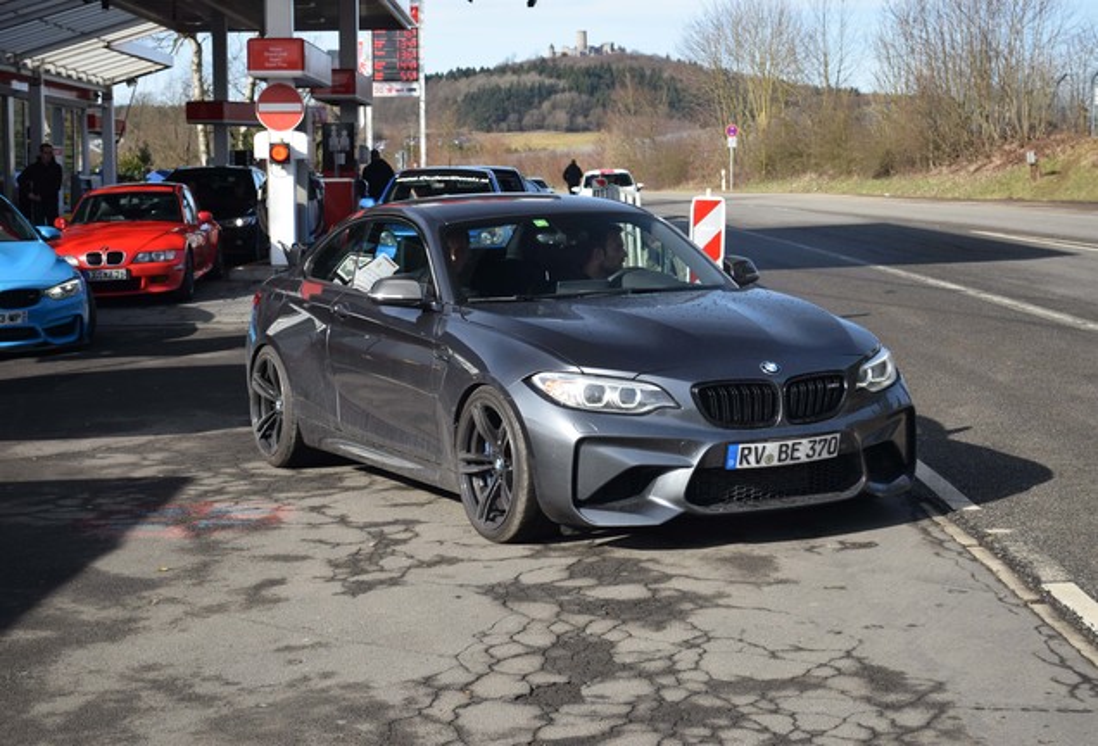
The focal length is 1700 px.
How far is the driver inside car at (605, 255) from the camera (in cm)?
826.6
